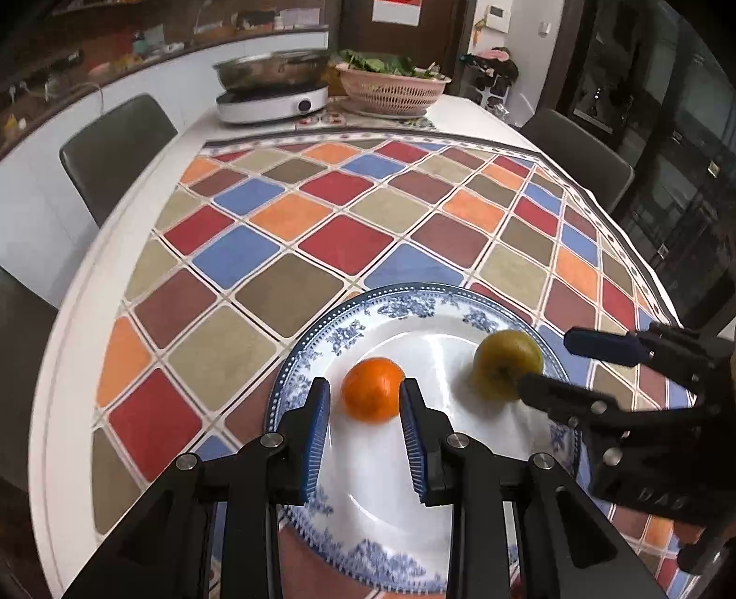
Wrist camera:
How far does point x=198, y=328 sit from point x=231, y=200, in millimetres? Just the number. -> 178
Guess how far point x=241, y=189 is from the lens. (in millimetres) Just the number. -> 321
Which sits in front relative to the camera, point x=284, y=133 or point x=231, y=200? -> point x=231, y=200
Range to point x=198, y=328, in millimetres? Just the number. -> 200
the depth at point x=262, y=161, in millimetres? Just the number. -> 370
